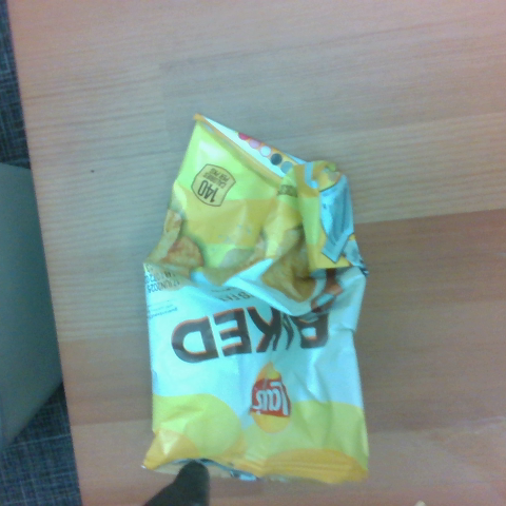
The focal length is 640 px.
(1) Please estimate the real-world length of the chip bag, taking its longest visible dimension.
Solution: 5.5 in
(2) Find the distance between the chip bag and the camera.
Solution: 10.5 in
(3) How about the chip bag, does it exceed 2 in across?
Solution: Yep
